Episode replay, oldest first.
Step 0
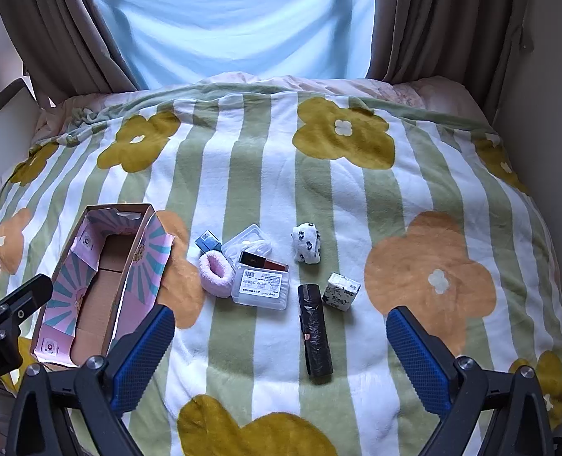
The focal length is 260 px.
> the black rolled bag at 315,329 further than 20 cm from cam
Yes.
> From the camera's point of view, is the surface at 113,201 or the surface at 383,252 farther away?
The surface at 113,201.
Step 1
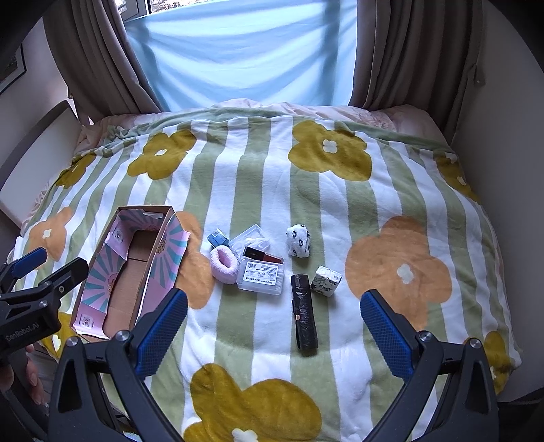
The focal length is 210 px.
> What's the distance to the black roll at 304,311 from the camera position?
Approximately 35.8 cm.
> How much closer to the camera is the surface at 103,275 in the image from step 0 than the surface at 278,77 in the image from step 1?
40.2 cm.
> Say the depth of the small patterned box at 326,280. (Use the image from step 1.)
Approximately 35.6 cm.
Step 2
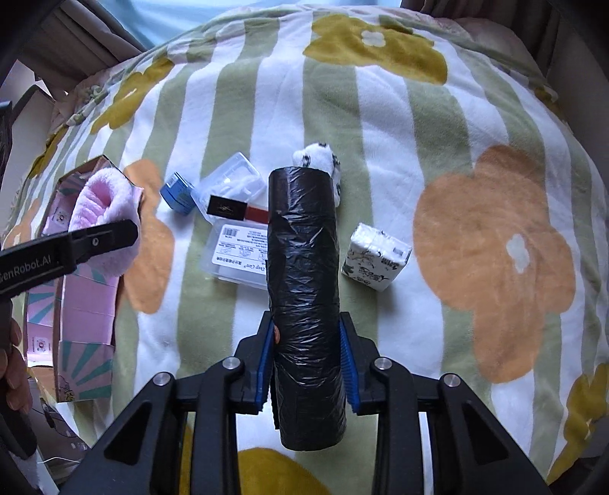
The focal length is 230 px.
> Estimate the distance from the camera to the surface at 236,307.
Approximately 26.0 cm.
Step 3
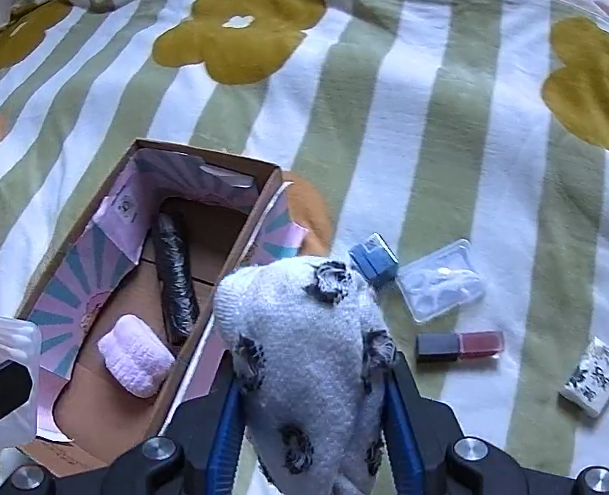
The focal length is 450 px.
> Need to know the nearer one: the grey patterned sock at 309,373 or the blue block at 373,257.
The grey patterned sock.
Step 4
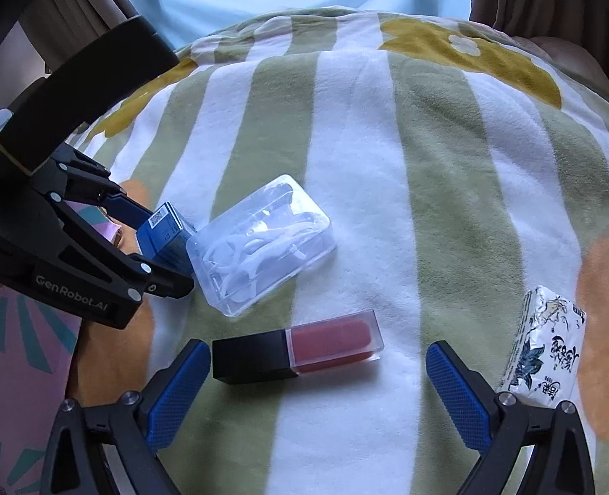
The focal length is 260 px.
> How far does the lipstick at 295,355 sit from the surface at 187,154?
Approximately 21.7 cm.
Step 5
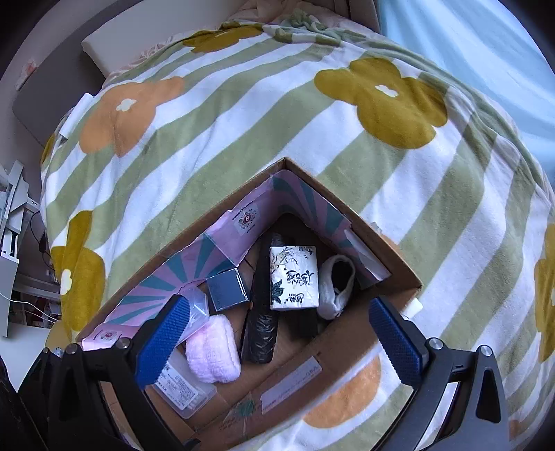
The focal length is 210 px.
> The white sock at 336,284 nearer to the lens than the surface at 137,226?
Yes.
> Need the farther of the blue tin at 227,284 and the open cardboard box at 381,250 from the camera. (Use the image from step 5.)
The blue tin.
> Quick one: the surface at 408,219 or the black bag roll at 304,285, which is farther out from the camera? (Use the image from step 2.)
The surface at 408,219.
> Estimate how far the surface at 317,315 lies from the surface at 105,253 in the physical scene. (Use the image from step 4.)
Approximately 11.4 cm.
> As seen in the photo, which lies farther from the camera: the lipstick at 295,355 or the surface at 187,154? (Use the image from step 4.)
The surface at 187,154.
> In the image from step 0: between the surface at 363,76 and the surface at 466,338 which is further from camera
The surface at 363,76.
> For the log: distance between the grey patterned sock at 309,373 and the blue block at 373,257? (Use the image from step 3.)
Approximately 31.7 cm.
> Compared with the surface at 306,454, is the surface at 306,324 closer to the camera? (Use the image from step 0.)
No.
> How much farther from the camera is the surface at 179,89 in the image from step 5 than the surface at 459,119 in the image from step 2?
11.8 cm.
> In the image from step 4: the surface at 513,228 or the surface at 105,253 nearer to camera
The surface at 105,253.
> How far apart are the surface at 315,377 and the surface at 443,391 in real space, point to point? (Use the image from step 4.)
Approximately 6.2 cm.
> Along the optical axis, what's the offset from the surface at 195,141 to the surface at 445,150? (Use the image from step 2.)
Approximately -7.4 cm.
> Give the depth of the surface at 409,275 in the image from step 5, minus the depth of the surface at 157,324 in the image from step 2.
-12.3 cm.
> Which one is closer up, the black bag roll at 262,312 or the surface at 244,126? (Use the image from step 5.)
The black bag roll at 262,312.
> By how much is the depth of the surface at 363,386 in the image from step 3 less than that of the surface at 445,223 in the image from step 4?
3.5 cm.
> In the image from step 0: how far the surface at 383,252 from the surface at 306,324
Approximately 19.5 cm.
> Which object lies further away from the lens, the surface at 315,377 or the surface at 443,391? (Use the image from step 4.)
The surface at 315,377.
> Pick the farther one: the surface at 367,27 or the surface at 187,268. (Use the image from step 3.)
The surface at 367,27.
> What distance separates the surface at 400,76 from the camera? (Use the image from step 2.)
Approximately 26.2 cm.
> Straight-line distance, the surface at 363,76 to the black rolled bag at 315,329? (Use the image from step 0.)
Approximately 97.0 cm.
